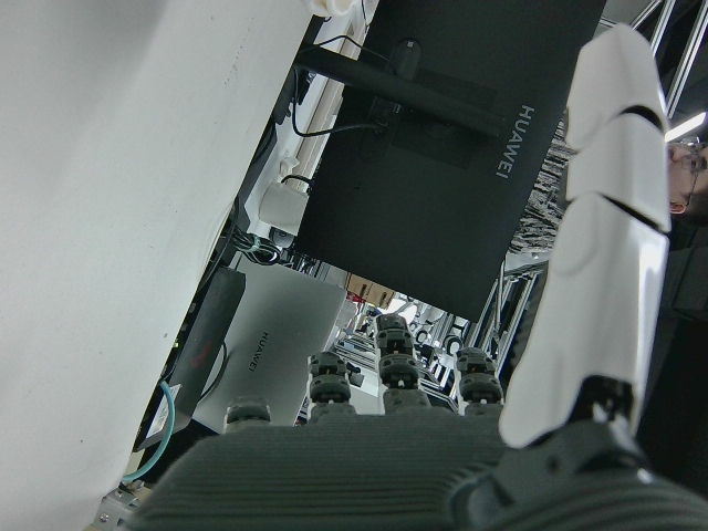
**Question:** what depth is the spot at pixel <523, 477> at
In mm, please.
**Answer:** 79 millimetres

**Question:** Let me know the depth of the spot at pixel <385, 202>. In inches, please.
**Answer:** 30.9 inches

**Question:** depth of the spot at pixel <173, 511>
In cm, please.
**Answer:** 8.3 centimetres

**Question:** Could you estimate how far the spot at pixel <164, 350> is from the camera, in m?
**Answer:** 0.543 metres

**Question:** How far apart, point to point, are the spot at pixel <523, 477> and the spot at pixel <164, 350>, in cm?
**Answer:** 52.0 centimetres

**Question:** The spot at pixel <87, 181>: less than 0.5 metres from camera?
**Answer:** Yes

